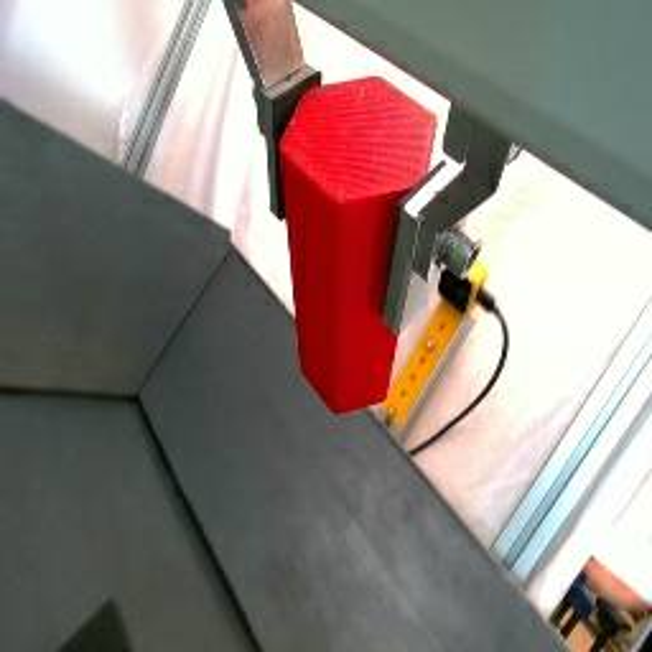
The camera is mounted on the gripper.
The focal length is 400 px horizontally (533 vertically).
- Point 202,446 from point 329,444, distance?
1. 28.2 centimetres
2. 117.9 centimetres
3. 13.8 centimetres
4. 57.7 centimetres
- 3.
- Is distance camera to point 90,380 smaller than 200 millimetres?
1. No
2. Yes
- 1.
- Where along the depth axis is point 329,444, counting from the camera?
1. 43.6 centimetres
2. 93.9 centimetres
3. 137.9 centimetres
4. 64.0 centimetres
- 1.
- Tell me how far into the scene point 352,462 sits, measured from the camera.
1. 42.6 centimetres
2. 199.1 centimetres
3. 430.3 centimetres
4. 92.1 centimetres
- 1.
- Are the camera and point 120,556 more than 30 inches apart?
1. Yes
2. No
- 2.
